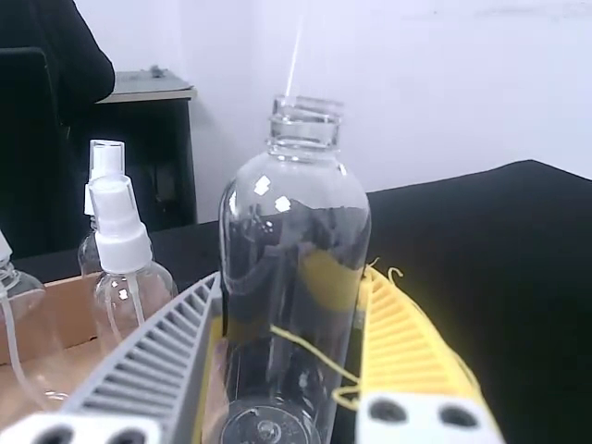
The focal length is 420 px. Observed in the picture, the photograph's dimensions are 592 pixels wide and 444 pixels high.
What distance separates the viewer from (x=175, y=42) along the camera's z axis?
1.549 metres

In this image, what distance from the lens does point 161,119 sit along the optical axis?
4.948 ft

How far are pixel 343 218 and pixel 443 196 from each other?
0.573 metres

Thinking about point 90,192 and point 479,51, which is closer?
point 90,192

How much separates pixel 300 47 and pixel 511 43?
2.018ft

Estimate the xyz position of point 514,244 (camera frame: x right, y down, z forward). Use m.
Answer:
(0.268, 0.033, 0.492)

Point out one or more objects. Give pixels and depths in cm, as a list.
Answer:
- bottle (296,268): 11.3 cm

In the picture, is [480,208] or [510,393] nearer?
[510,393]

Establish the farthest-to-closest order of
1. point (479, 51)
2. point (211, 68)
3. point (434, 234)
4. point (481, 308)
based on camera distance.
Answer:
point (211, 68) → point (479, 51) → point (434, 234) → point (481, 308)

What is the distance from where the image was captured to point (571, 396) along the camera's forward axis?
0.282m

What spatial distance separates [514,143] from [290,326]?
81.8 cm

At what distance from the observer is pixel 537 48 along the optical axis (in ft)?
2.379

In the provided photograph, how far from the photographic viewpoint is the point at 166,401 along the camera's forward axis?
83mm

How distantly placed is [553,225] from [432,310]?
28.6cm

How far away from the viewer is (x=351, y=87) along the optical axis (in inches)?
42.71

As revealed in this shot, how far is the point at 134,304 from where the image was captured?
21.8cm

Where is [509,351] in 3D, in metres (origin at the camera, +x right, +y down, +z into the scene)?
(0.172, 0.103, 0.323)

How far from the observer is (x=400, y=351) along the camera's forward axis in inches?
3.84
